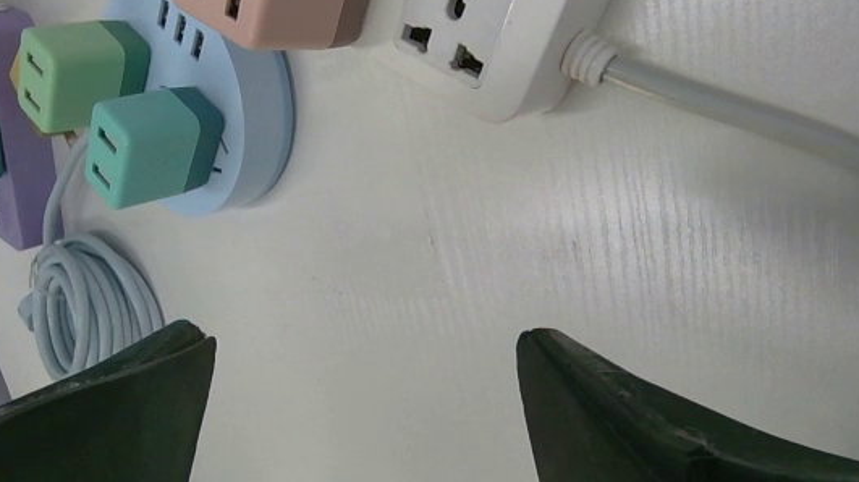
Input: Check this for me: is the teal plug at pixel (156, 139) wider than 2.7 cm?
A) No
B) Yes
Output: B
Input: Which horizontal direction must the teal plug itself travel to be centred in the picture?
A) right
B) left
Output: A
